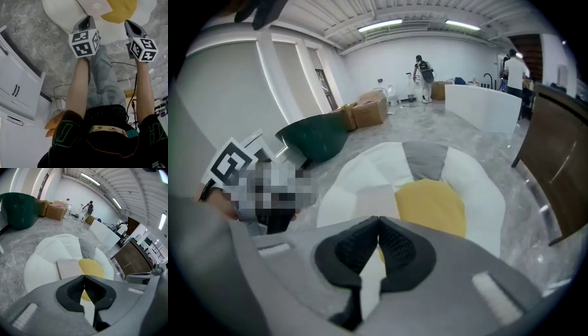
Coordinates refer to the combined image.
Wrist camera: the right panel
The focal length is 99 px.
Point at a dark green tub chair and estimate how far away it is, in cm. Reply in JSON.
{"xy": [317, 138], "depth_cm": 111.0}
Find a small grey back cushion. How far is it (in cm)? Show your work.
Location: (425, 162)
Edge pixels: (406, 160), (445, 160)
Apparent size = 445 - 406 = 39 px
Physical size ≈ 21.6 cm
Depth = focal length × physical size / apparent size = 99 × 21.6 / 39 = 54.8 cm
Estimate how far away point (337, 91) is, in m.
2.358
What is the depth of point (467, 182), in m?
0.332
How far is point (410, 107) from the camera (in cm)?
251.5
